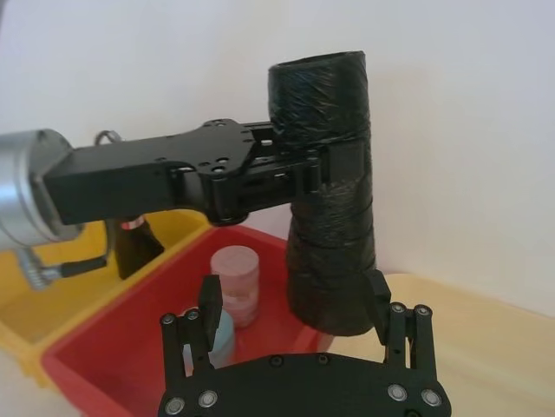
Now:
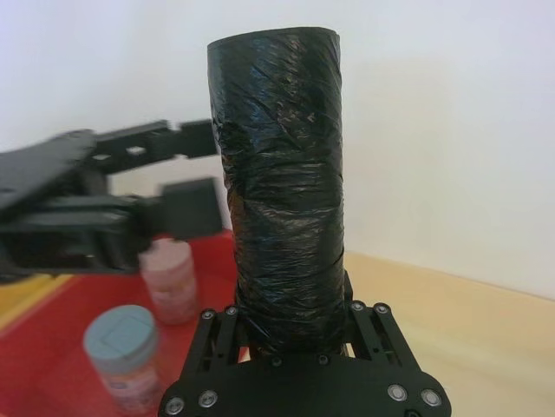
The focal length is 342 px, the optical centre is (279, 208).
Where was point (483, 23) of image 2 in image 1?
out of view
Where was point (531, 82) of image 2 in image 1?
out of view
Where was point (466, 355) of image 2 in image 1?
[521, 386]
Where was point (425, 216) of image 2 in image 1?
[490, 246]
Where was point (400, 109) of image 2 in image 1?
[478, 145]
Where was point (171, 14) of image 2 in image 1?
[265, 43]
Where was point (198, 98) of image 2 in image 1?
hidden
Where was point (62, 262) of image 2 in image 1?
moved
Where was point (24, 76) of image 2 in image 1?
[112, 87]
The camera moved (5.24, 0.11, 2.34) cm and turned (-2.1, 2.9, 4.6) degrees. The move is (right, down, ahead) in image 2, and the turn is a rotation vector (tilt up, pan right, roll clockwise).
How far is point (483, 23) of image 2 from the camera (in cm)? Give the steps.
Match in image 1: out of view, so can't triangulate
Depth ≈ 21.5 cm
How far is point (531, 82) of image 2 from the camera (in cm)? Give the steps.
Match in image 1: out of view, so can't triangulate
Depth ≈ 22.1 cm
